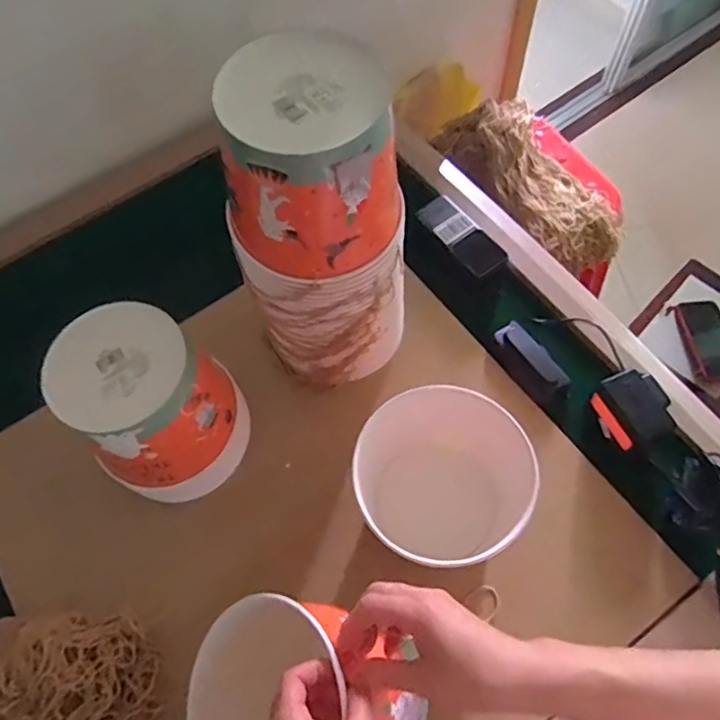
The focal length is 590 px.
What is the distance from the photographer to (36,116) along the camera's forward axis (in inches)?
33.17

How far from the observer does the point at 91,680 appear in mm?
535

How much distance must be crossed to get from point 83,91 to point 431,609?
855 millimetres

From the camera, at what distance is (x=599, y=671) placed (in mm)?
371

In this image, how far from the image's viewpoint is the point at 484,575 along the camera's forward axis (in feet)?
2.013

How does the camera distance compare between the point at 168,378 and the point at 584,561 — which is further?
the point at 584,561

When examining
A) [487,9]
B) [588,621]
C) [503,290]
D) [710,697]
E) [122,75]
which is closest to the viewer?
[710,697]

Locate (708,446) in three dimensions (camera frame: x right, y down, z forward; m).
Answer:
(0.385, 0.096, 0.647)

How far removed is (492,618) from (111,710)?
0.371 metres

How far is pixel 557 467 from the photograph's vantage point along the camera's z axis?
64.5cm

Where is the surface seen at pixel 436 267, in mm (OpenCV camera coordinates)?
(99, -119, 756)

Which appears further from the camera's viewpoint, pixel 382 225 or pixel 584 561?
pixel 584 561

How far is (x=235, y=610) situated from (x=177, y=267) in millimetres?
611

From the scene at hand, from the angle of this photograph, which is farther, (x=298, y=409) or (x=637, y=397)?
(x=298, y=409)

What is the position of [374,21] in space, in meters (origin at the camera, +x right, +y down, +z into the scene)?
(0.033, -0.750, 1.301)

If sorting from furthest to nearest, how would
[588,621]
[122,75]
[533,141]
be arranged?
1. [533,141]
2. [122,75]
3. [588,621]

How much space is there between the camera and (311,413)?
2.932ft

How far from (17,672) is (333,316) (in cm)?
42.4

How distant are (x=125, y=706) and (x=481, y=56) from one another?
4.512 ft

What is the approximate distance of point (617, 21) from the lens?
2035mm

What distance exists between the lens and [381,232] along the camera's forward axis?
1.674 feet

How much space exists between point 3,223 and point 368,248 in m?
0.661

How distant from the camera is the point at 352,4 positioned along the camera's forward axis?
50.22 inches
